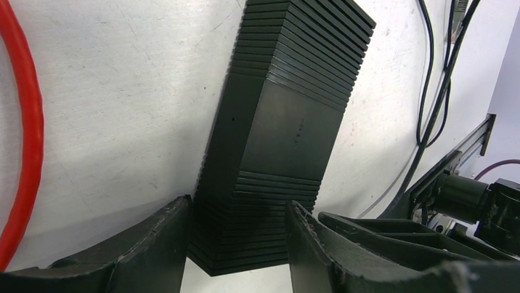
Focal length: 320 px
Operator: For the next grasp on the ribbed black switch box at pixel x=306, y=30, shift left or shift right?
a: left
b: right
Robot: b
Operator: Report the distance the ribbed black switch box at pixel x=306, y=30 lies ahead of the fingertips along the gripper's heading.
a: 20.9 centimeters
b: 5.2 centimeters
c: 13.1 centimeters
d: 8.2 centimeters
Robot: b
